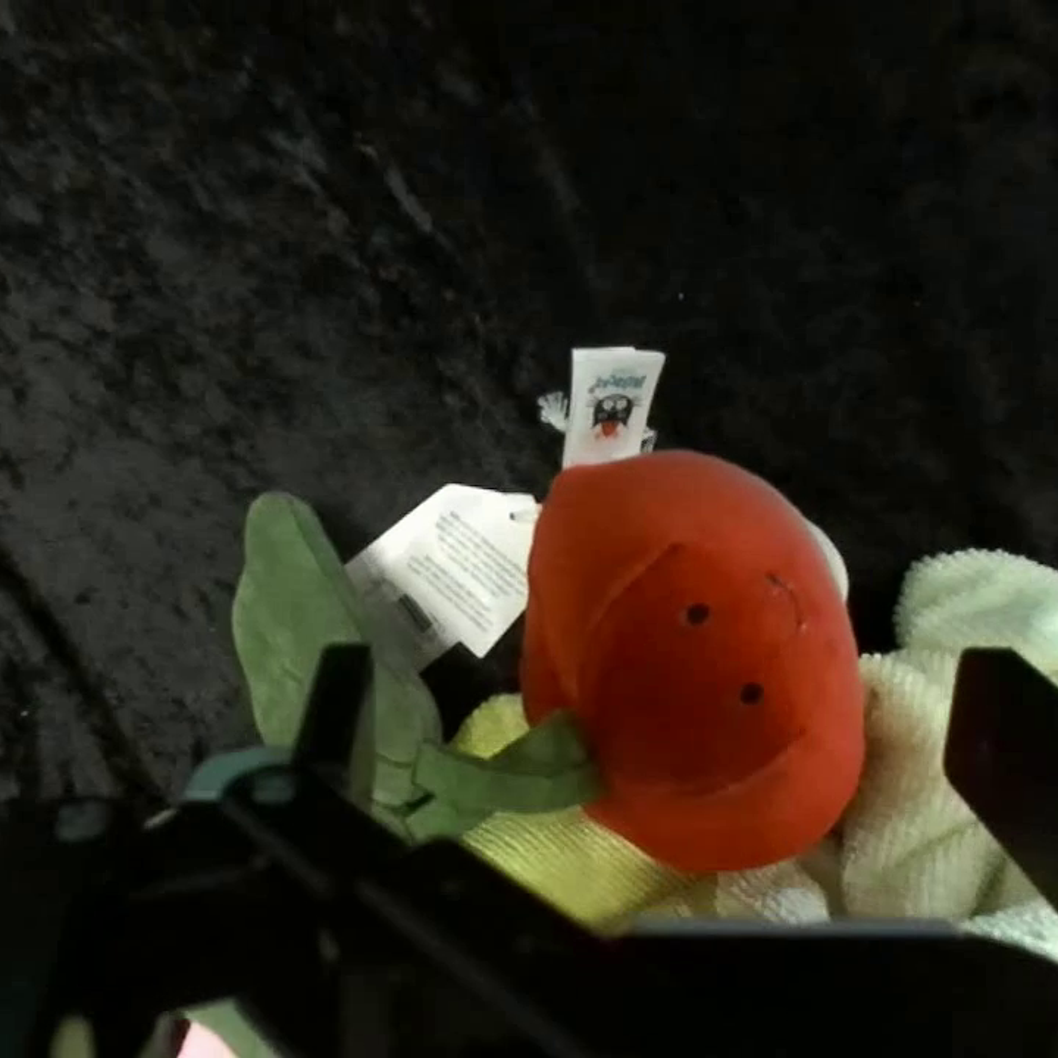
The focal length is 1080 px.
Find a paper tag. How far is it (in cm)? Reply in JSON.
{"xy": [460, 566], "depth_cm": 26.8}
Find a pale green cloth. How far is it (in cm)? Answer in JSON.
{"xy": [1001, 603], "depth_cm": 23.1}
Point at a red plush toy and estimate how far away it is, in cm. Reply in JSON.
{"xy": [694, 663], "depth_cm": 19.2}
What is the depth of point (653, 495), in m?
0.206
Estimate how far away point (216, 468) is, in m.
0.275
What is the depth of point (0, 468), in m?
0.284
